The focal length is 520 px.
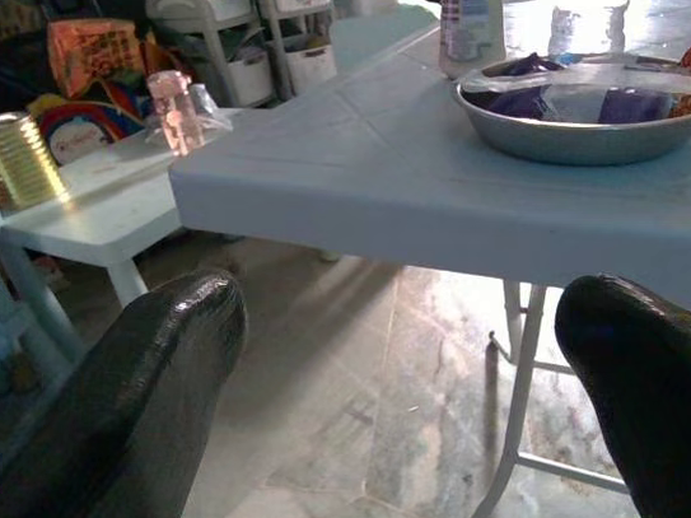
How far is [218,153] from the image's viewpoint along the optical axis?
389 mm

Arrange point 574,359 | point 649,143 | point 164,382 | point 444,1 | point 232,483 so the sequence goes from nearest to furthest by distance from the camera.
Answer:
point 164,382 → point 574,359 → point 649,143 → point 444,1 → point 232,483

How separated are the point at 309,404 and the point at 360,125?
0.839 metres

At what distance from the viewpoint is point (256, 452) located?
1.042 metres

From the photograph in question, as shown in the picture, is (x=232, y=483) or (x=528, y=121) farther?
(x=232, y=483)

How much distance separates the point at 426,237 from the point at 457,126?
0.413ft

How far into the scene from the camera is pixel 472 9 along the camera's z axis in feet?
1.465

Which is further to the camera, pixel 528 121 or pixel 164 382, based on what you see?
pixel 528 121

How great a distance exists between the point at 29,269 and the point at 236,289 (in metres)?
1.265

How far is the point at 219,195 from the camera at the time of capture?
1.164ft

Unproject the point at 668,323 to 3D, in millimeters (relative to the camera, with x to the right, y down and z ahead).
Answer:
(47, 9, 72)

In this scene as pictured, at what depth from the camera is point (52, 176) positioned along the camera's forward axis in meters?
1.141

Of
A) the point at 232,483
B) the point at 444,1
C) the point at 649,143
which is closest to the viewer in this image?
the point at 649,143

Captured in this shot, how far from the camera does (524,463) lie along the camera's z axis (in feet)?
2.567

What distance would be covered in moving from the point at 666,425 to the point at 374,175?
0.264 meters

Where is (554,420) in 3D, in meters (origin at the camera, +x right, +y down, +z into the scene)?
(0.413, 0.321, 0.992)

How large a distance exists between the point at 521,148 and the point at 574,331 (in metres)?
0.237

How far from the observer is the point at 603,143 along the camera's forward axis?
10.96 inches

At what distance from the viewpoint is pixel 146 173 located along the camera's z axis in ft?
3.870

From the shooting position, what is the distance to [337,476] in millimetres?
970

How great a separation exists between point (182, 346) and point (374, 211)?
0.767 ft

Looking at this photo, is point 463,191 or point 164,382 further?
point 463,191

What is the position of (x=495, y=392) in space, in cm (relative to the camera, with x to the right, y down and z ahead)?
(31.9, 28.5, 107.5)
